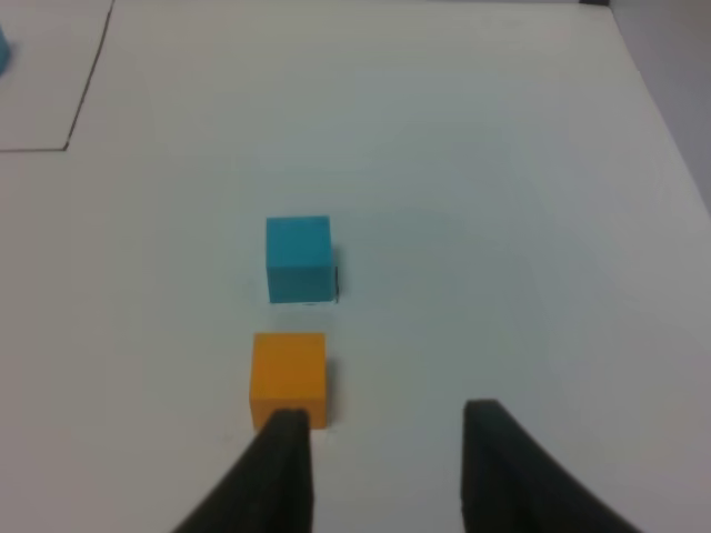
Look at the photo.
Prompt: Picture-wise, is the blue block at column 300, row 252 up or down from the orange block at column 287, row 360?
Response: up

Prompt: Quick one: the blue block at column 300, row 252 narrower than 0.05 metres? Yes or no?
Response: Yes.

